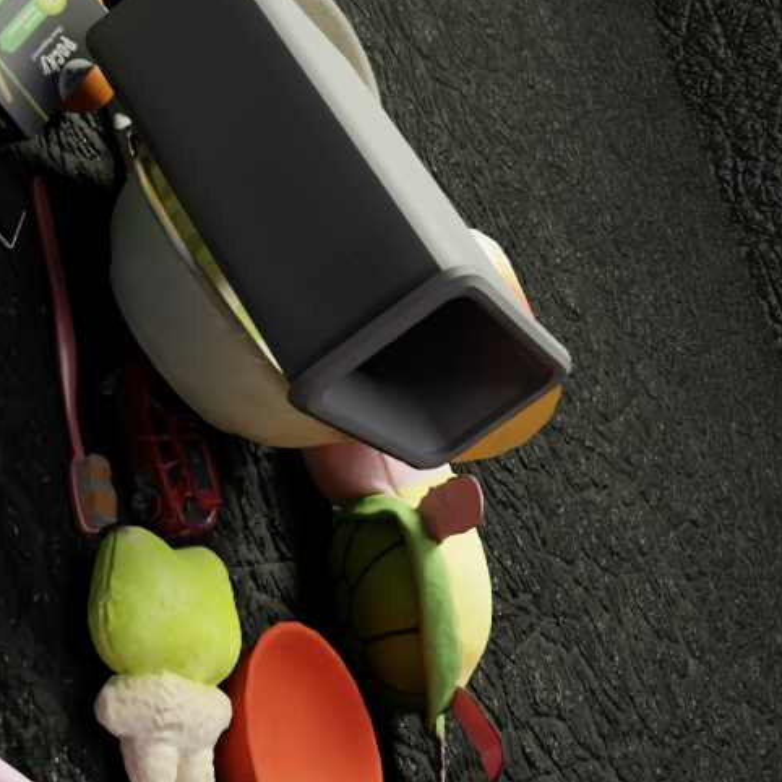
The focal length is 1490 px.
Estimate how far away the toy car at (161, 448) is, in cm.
71.8
